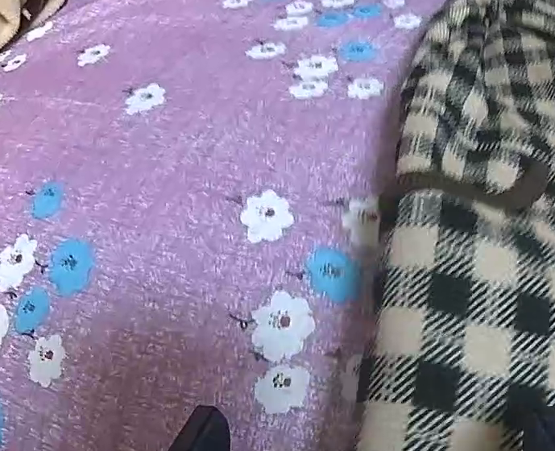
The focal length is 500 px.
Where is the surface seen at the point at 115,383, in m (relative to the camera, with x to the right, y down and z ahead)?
(-0.063, 0.057, 0.174)

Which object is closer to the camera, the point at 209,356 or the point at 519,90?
the point at 209,356

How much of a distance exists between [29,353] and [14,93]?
19.7 centimetres

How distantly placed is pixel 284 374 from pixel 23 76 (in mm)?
283

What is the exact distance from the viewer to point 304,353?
6.88 inches

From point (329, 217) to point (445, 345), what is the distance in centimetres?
8.8

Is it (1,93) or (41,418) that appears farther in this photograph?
(1,93)

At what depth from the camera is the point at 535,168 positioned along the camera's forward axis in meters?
0.208

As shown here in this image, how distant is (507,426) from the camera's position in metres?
0.120

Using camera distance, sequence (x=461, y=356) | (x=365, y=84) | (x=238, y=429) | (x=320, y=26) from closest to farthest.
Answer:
(x=461, y=356) → (x=238, y=429) → (x=365, y=84) → (x=320, y=26)

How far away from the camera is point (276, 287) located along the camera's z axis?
193 millimetres

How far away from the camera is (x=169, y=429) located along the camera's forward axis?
0.534ft

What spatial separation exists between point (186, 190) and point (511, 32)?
0.223 meters

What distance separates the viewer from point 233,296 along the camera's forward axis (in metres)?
0.191

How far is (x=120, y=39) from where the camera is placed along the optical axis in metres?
0.322

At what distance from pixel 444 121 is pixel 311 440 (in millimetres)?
151

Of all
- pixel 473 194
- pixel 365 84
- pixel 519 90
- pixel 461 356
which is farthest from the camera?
pixel 365 84

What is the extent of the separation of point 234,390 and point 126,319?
53mm

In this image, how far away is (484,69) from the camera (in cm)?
25.7

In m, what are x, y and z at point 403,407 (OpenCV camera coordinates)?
(0.035, 0.051, 0.130)

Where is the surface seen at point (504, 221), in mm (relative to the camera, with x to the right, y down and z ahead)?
(86, -3, 175)

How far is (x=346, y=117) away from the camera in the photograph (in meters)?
0.256

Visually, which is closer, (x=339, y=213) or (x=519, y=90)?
(x=339, y=213)
